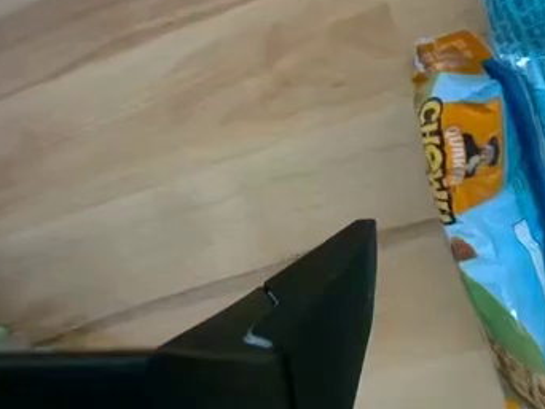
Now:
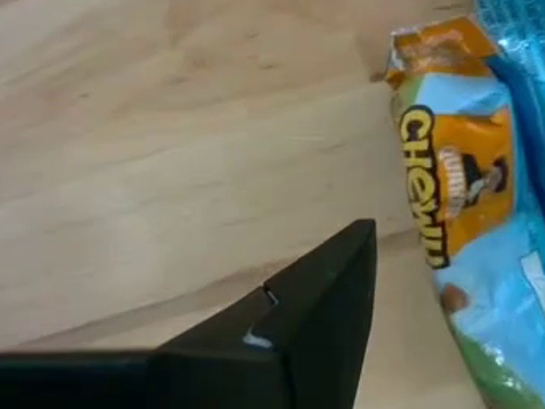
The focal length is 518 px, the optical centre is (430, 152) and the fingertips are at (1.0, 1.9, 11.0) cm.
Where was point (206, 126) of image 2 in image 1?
[289, 131]
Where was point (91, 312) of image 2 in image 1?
[197, 279]
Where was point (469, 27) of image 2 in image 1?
[470, 37]
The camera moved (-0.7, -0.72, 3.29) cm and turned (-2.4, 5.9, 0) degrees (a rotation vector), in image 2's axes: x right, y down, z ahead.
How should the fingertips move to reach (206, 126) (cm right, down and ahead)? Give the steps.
Match in image 1: (289, 131)
Lens distortion: small, but the point shifts too little to triangulate reliably
Estimated depth ~ 12.5 cm
Right of the camera = (x - centre x) * depth / focal length = (206 - 430) * 12.5 / 518 = -5.4 cm
Down from the camera = (y - centre y) * depth / focal length = (126 - 152) * 12.5 / 518 = -0.6 cm
Offset = (right, down, depth) - fingertips = (-5.4, -0.6, 12.5) - (1.0, 1.9, 11.0) = (-6.4, -2.5, 1.5) cm
Between the fingers? no
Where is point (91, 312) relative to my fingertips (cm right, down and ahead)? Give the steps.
Match in image 1: (197, 279)
Lens distortion: small
Without the rotation = (197, 279) rotated by (2.4, -5.9, 0) degrees = (132, 262)
Shift in y = 262 - 312 = -50 px
Pixels from centre = 262 - 152 = 110 px
Depth = (focal length * move down - pixels from centre * move ahead) / shift = (518 * (-0.72) - 110 * 3.29) / (-50) = (-372.96 - 361.9) / (-50) = -734.86 / (-50) = 14.7 cm
Right of the camera = (x - centre x) * depth / focal length = (91 - 430) * 14.7 / 518 = -9.6 cm
Down from the camera = (y - centre y) * depth / focal length = (312 - 152) * 14.7 / 518 = 4.5 cm
Offset = (right, down, depth) - fingertips = (-9.6, 4.5, 14.7) - (1.0, 1.9, 11.0) = (-10.6, 2.6, 3.7) cm
Between the fingers? no
